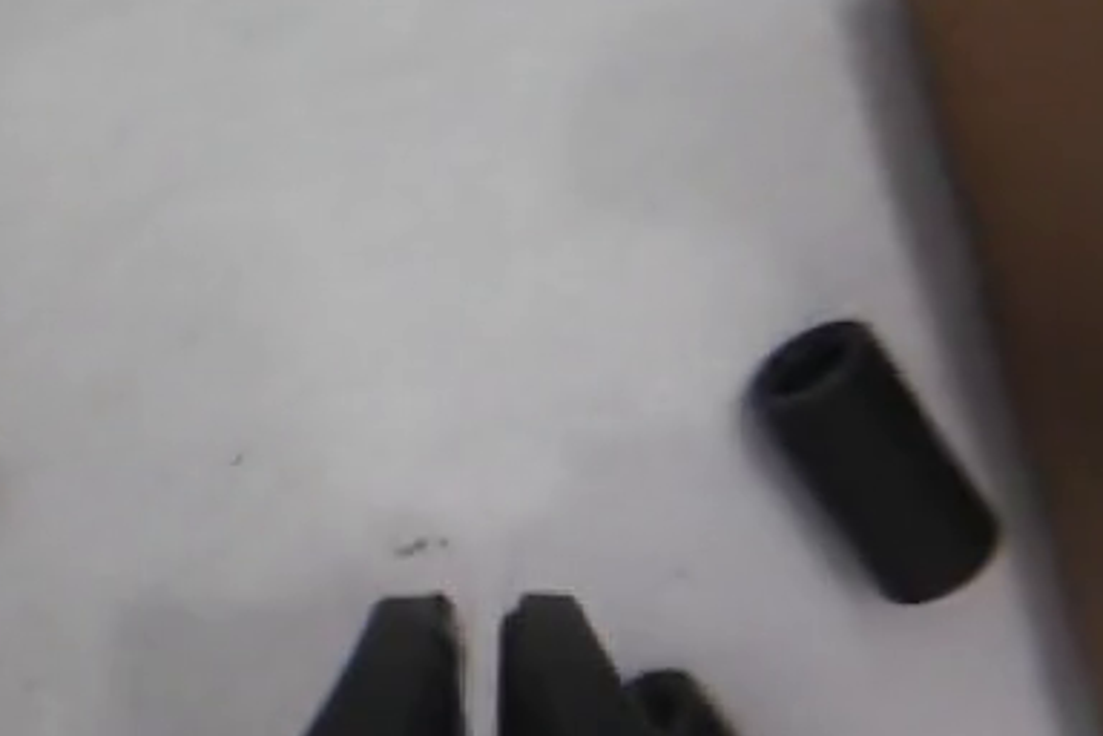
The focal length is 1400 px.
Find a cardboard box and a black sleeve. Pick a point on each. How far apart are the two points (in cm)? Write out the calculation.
Cardboard box: at (1032, 211), depth: about 17.5 cm
Black sleeve: at (868, 455), depth: about 17.8 cm
Difference across the image: about 3.6 cm
Depth difference = 17.8 - 17.5 = 0.3 cm
Distance = sqrt(difference across the image^2 + depth difference^2) = sqrt(3.6^2 + 0.3^2) = 3.6 cm
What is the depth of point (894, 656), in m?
0.206
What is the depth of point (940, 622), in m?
0.207
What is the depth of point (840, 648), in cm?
20.3
